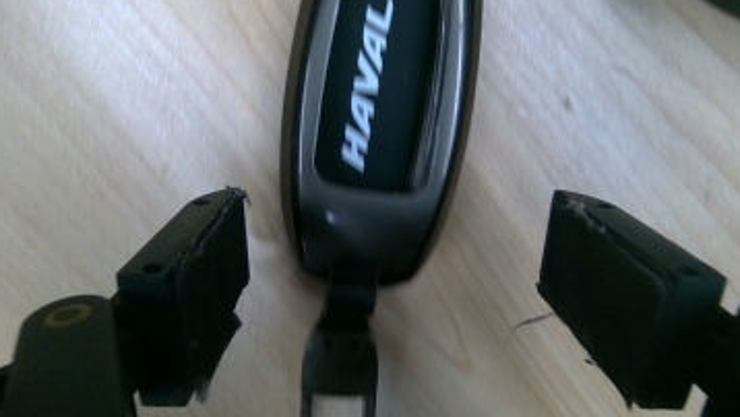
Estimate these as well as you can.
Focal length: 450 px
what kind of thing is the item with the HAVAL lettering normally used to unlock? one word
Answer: car
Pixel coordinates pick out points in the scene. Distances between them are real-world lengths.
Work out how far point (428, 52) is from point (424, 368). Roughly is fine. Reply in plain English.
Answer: The estimated distance from point (424, 368) to point (428, 52) is 0.09 metres.
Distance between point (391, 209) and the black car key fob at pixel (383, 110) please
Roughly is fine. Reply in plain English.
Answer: The real-world distance between point (391, 209) and the black car key fob at pixel (383, 110) is approximately 0.02 metres.
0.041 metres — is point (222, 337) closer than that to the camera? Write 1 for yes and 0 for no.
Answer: 0
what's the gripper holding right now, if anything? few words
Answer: nothing, jaws are open
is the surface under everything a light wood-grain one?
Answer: yes, pale wood grain
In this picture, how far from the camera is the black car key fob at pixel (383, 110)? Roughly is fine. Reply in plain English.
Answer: The estimated depth of the black car key fob at pixel (383, 110) from the camera is 0.10 metres.
